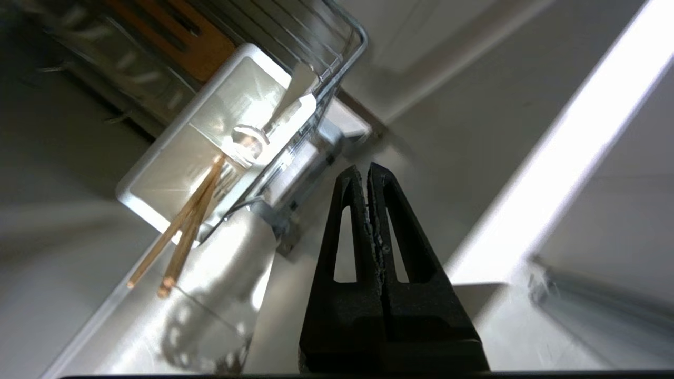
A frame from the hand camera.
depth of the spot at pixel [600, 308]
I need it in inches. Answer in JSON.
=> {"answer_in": 12.2}
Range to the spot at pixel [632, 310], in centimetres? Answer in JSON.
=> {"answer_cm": 28.1}
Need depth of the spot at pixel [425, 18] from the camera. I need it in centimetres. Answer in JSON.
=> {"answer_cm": 38.4}
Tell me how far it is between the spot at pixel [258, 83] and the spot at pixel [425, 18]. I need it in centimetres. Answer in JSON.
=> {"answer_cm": 20.7}
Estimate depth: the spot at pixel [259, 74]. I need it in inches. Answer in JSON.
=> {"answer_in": 12.7}
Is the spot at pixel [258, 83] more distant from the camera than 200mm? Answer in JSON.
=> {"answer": true}
